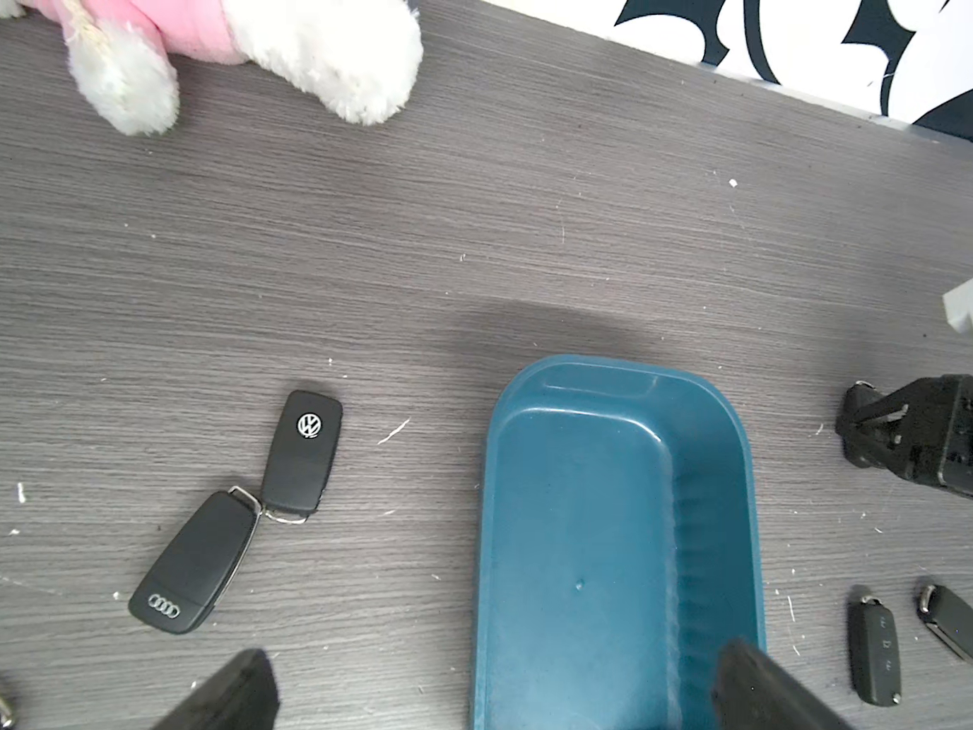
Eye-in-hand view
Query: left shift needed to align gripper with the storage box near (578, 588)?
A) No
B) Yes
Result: A
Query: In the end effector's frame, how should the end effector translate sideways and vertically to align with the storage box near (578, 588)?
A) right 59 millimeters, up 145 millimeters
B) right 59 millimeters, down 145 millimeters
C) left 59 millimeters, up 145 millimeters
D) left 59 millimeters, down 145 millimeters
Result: B
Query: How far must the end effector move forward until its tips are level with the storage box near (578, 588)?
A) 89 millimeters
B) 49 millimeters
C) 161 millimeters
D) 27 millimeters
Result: C
